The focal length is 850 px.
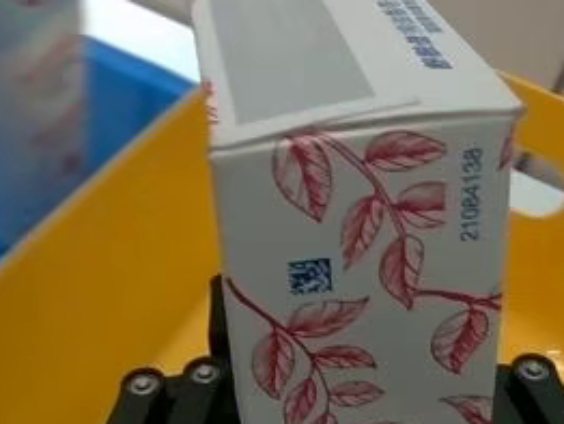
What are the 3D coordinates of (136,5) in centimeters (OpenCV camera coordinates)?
(-9.6, -13.6, 55.9)

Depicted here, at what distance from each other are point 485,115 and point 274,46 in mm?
35

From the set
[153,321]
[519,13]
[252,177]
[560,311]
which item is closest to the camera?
[252,177]

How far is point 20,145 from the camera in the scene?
13.37 inches

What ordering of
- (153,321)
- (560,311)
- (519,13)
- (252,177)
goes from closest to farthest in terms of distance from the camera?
1. (252,177)
2. (153,321)
3. (560,311)
4. (519,13)

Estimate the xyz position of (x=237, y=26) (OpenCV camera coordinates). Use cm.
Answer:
(-0.7, -2.8, 12.9)

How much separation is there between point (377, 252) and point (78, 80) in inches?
10.08

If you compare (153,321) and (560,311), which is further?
(560,311)

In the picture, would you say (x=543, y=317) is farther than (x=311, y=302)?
Yes

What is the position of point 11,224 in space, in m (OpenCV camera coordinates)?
(-0.119, 0.006, 0.377)

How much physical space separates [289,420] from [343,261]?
0.029m

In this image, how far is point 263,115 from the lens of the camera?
0.338 feet

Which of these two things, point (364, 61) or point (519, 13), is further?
point (519, 13)

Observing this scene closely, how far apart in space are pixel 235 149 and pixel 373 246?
23 millimetres

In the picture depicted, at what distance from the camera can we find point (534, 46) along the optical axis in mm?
483

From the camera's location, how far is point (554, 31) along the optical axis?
1.549 ft

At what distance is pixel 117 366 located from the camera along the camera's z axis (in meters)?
0.304

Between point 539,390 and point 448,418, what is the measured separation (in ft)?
0.095

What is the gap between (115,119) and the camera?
0.414m

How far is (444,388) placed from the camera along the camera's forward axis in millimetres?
122

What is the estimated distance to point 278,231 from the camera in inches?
4.14

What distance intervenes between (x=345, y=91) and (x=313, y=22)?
0.026 metres

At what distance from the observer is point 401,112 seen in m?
0.099
